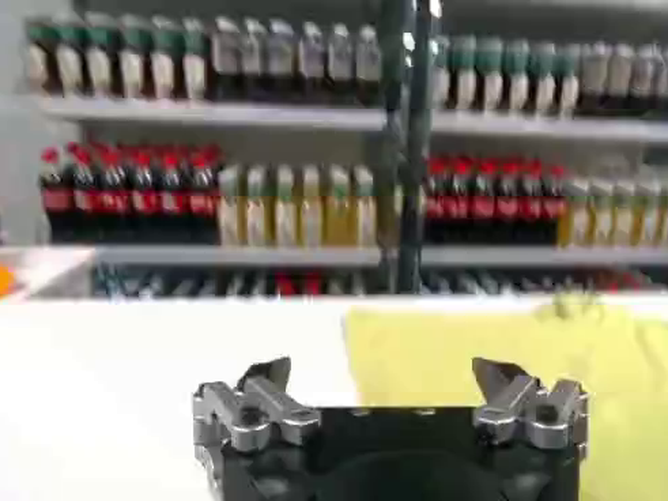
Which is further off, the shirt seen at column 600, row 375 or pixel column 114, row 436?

The shirt seen at column 600, row 375, by depth.

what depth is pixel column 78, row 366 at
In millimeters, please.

451 mm from the camera.

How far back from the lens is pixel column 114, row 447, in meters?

Roughly 0.352 m.

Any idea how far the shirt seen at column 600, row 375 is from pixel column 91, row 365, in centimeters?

I get 51.3 cm.

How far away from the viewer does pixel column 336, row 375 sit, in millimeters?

I'd say 444 mm.

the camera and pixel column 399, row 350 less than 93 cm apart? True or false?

true

